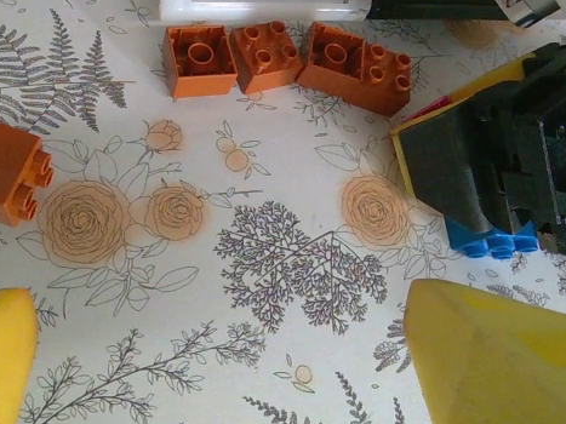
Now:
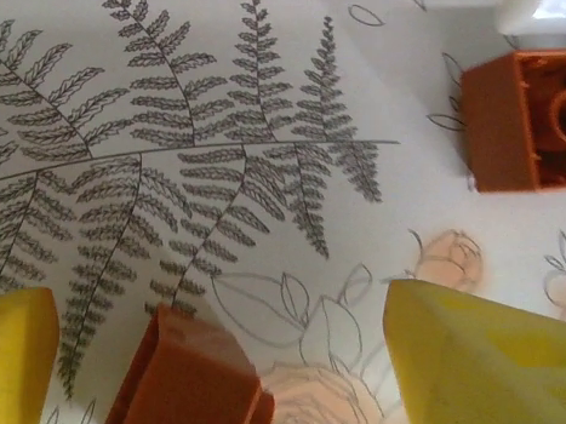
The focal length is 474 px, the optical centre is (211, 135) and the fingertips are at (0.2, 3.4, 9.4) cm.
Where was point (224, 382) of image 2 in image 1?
[19, 144]
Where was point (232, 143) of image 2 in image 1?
[47, 83]
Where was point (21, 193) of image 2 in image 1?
out of view
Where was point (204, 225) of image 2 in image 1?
[32, 119]
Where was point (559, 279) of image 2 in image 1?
[224, 140]
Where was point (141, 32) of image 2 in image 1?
[2, 38]
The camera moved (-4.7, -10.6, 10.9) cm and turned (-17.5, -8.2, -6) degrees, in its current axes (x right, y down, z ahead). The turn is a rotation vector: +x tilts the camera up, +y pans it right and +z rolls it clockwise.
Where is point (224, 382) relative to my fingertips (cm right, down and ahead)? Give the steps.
In image 1: (19, 144)
Lens distortion: small
Without the rotation = (19, 144) rotated by (17.5, 8.2, 6) degrees = (95, -19)
Disparity in y = -19 − 382 = -401 px
Pixels from centre = -19 − 135 = -154 px
Depth = (focal length × move down − pixels from centre × move ahead) ÷ disparity = (474 × (-10.6) − (-154) × 10.9) ÷ (-401) = (-5024.4 − (-1678.6)) ÷ (-401) = -3345.8 ÷ (-401) = 8.3 cm
Right of the camera = (x − centre x) × depth ÷ focal length = (224 − 211) × 8.3 ÷ 474 = 0.2 cm
Down from the camera = (y − centre y) × depth ÷ focal length = (382 − 135) × 8.3 ÷ 474 = 4.3 cm
Offset = (right, down, depth) − fingertips = (0.2, 4.3, 8.3) − (0.2, 3.4, 9.4) = (0.0, 0.9, -1.1) cm
Between the fingers? yes
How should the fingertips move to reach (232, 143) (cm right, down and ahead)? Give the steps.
In image 1: (47, 83)
Lens distortion: small
Without the rotation = (47, 83) rotated by (17.5, 8.2, 6) degrees = (124, -83)
Disparity in y = -83 − 143 = -226 px
Pixels from centre = -83 − 135 = -218 px
Depth = (focal length × move down − pixels from centre × move ahead) ÷ disparity = (474 × (-10.6) − (-218) × 10.9) ÷ (-226) = (-5024.4 − (-2376.2)) ÷ (-226) = -2648.2 ÷ (-226) = 11.7 cm
Right of the camera = (x − centre x) × depth ÷ focal length = (232 − 211) × 11.7 ÷ 474 = 0.5 cm
Down from the camera = (y − centre y) × depth ÷ focal length = (143 − 135) × 11.7 ÷ 474 = 0.2 cm
Offset = (right, down, depth) − fingertips = (0.5, 0.2, 11.7) − (0.2, 3.4, 9.4) = (0.3, -3.2, 2.3) cm
Between the fingers? no
